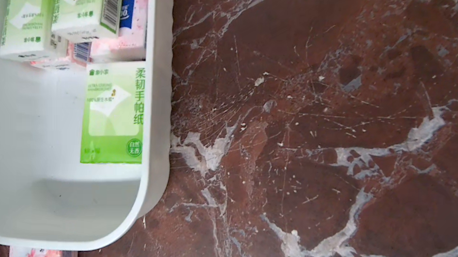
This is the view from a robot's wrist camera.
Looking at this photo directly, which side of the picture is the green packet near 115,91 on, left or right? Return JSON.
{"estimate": "left"}

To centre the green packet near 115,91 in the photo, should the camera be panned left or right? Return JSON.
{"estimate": "left"}

